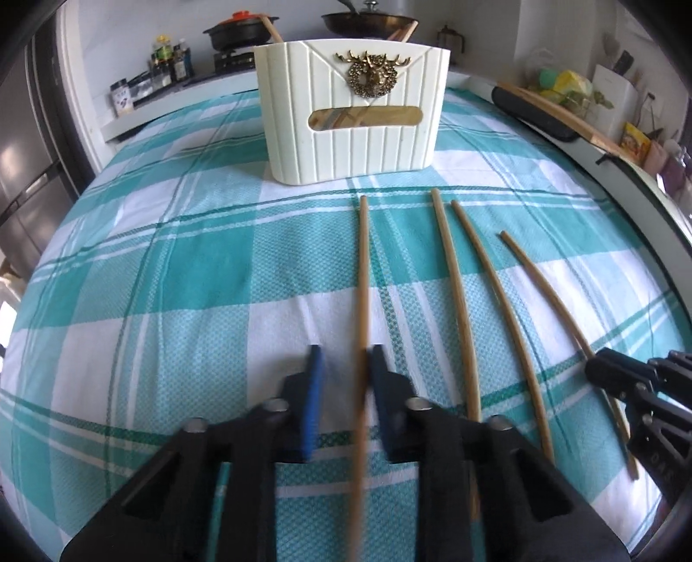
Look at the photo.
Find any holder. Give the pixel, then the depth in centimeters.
(352, 110), 17.2 cm
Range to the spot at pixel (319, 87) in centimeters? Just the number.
15.0
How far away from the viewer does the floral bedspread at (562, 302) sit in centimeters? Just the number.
Not visible
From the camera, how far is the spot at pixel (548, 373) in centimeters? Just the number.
11.5
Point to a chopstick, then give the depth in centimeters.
(363, 276), 15.6 cm
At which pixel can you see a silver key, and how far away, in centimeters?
Not found
